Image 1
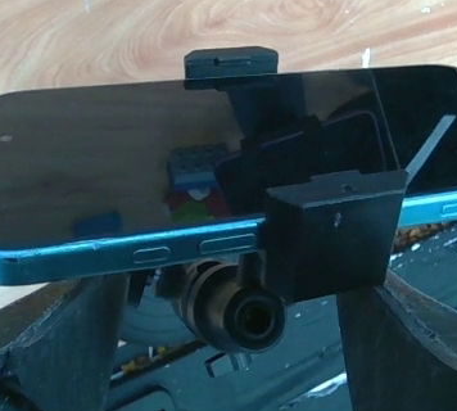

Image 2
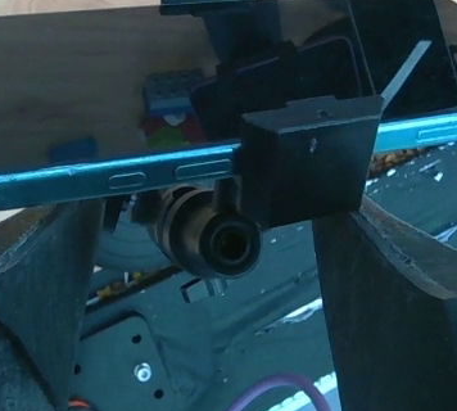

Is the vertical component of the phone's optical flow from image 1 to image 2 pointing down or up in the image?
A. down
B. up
B. up
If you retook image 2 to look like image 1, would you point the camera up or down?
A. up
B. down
A. up
